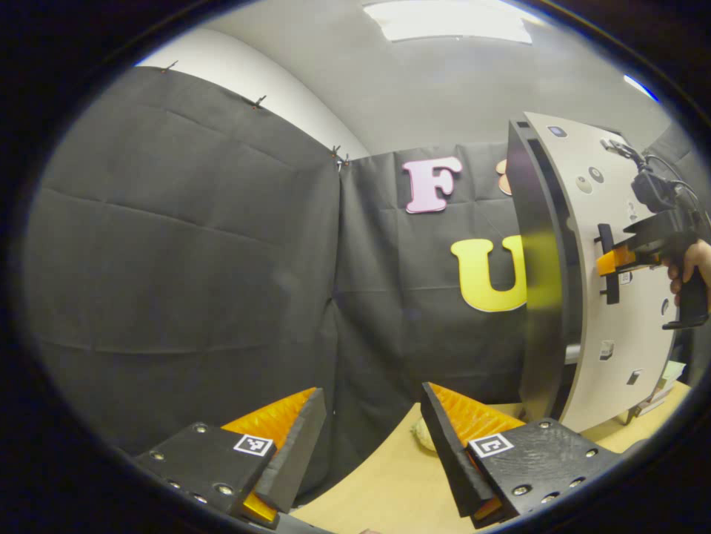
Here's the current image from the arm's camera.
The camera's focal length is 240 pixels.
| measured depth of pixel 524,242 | 0.612 m. |
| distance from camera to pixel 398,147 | 2.730 m. |
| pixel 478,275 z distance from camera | 0.818 m. |
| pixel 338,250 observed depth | 1.108 m. |
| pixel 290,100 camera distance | 1.569 m. |
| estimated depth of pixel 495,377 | 0.703 m. |
